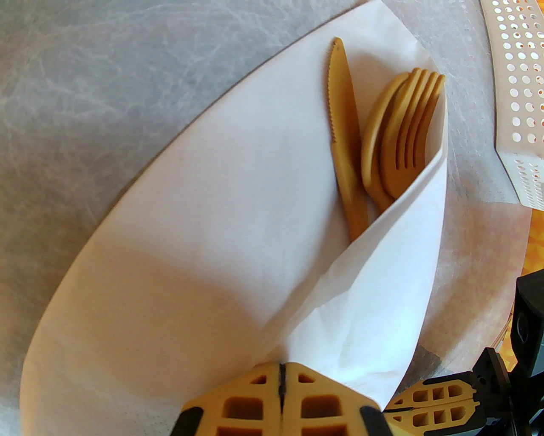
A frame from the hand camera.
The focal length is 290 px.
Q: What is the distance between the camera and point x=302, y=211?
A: The depth is 8.5cm.
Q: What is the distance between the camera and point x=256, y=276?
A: The depth is 8.1cm.
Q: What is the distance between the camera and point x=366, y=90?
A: The depth is 8.9cm.
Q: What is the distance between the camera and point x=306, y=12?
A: The depth is 7.2cm.
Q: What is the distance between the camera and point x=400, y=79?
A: The depth is 8.8cm.
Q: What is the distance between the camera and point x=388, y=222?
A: The depth is 9.0cm.
